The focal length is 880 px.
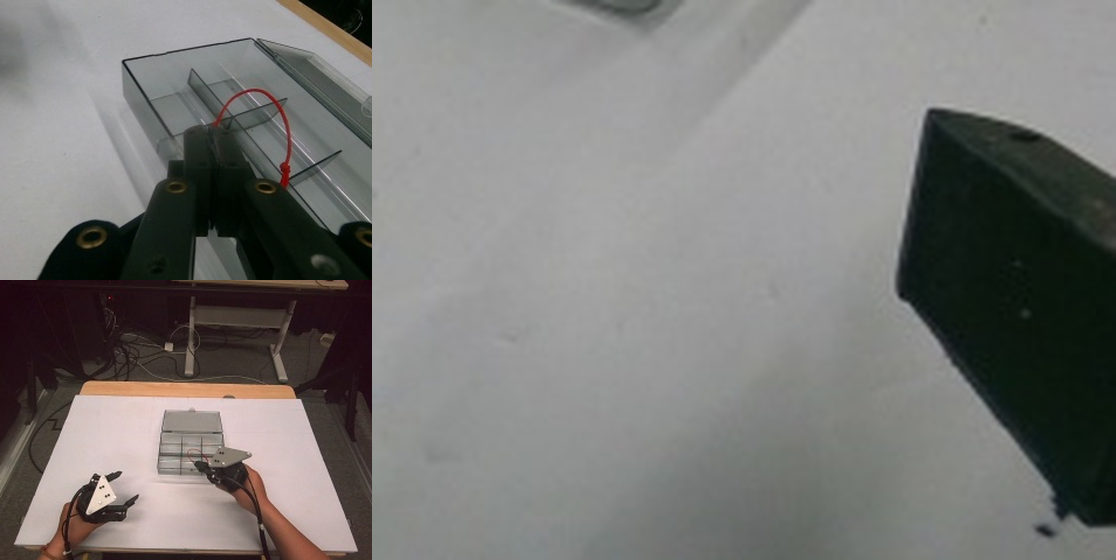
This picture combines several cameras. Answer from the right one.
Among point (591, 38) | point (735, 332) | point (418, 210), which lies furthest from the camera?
point (591, 38)

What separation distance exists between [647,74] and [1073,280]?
4.70 inches

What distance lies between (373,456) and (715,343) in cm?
6.0

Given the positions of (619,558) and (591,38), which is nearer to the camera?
(619,558)

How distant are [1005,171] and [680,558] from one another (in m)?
0.07

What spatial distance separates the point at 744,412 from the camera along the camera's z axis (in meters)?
0.14

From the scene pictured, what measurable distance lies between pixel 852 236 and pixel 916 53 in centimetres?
4.4

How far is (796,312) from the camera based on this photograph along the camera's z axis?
146 millimetres

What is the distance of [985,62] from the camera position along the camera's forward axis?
0.560 ft

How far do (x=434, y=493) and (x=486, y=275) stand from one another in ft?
0.14

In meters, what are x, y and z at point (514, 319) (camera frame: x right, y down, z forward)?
(-0.040, 0.007, 0.150)

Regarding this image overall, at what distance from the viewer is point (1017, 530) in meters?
0.12

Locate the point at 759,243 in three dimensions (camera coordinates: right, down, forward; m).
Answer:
(0.002, -0.006, 0.154)

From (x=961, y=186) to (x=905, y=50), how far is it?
0.09 meters

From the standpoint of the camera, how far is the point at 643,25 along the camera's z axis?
189mm

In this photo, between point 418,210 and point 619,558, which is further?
point 418,210

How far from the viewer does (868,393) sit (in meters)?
0.14

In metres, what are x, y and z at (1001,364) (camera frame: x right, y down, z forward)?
(0.024, 0.008, 0.090)

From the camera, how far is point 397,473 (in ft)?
0.45

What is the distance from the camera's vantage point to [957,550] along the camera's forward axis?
0.12 meters

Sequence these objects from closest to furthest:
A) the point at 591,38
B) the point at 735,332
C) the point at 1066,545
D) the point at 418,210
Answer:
the point at 1066,545 < the point at 735,332 < the point at 418,210 < the point at 591,38

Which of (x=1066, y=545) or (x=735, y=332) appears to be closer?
(x=1066, y=545)

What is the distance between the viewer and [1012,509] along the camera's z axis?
0.413ft
